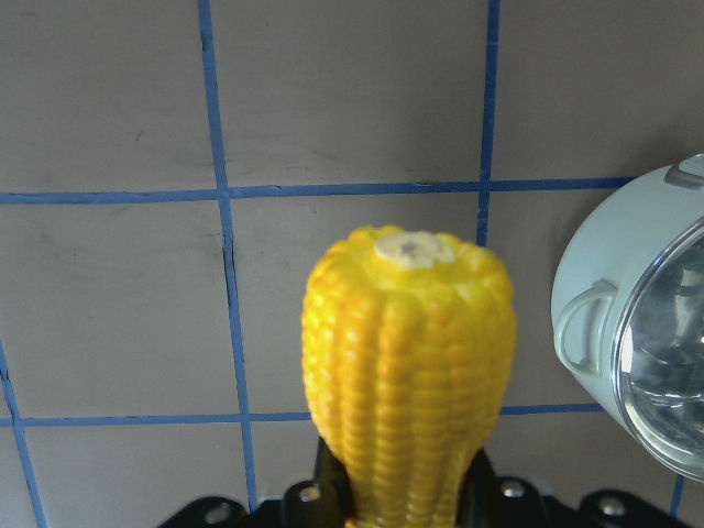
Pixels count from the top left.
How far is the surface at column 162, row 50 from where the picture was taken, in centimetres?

Approx. 42.8 centimetres

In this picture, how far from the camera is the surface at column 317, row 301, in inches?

Approx. 4.4 inches

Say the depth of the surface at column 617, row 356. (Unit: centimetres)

Approx. 37.0 centimetres

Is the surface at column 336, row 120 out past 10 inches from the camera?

Yes

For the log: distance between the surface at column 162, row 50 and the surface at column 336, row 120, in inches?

Approx. 6.2 inches

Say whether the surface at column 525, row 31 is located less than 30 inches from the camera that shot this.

Yes

